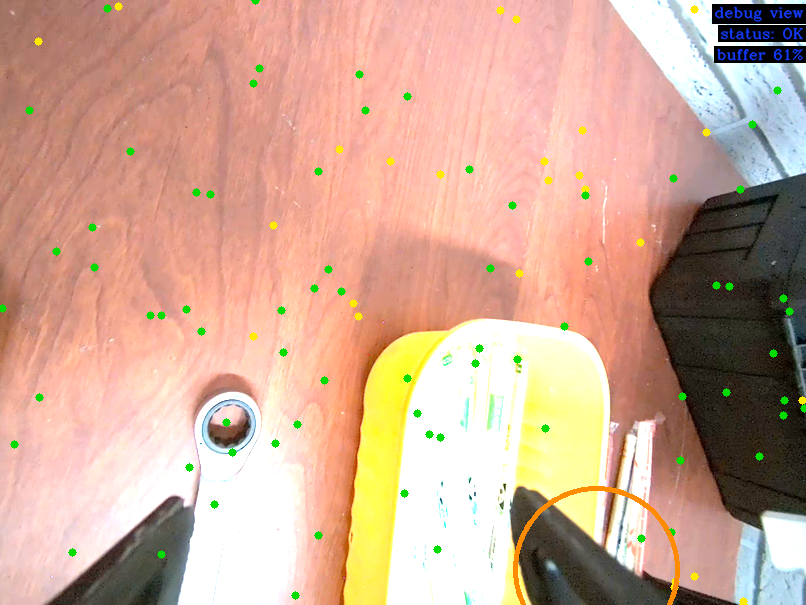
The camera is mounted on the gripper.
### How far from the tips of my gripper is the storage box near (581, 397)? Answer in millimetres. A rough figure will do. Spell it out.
Two hundred fourteen millimetres

